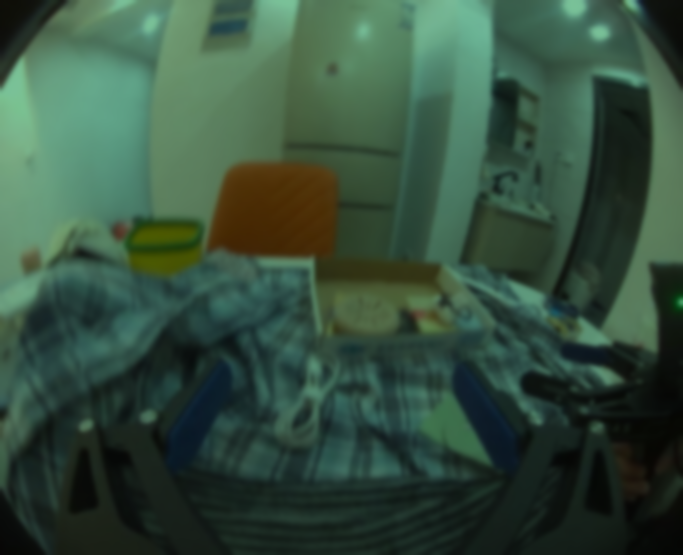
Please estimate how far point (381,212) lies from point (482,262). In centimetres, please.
76.3 centimeters

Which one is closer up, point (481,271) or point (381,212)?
point (481,271)

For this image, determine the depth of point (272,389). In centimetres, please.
23.6 centimeters

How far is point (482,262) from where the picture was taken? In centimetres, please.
142.6 centimeters

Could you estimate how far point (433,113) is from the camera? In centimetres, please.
115.3 centimeters

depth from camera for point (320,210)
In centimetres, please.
64.0 centimeters

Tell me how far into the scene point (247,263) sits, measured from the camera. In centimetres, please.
44.7 centimeters

